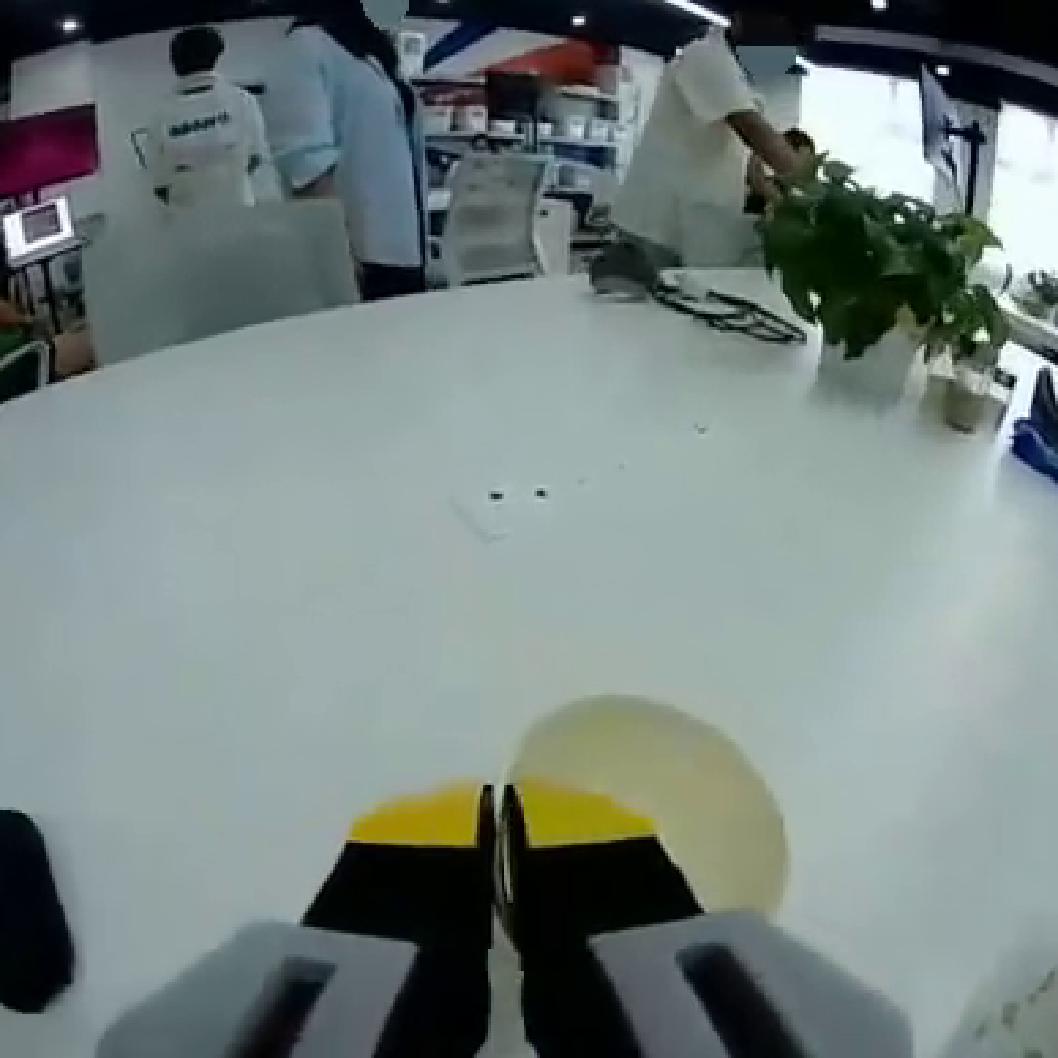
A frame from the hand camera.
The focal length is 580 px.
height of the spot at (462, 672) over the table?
0.0 centimetres
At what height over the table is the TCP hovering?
12.5 centimetres
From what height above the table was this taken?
23.8 centimetres
